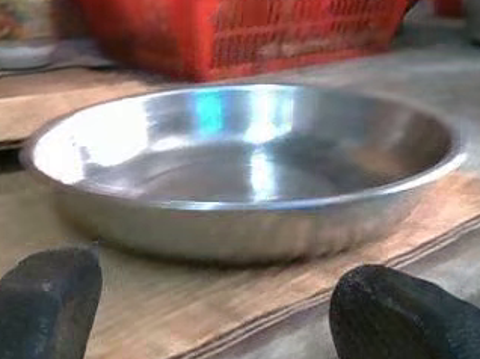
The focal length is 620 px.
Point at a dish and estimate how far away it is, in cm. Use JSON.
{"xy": [248, 166], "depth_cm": 27.9}
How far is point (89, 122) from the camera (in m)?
0.275
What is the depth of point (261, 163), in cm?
28.2
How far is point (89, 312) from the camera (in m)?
0.106
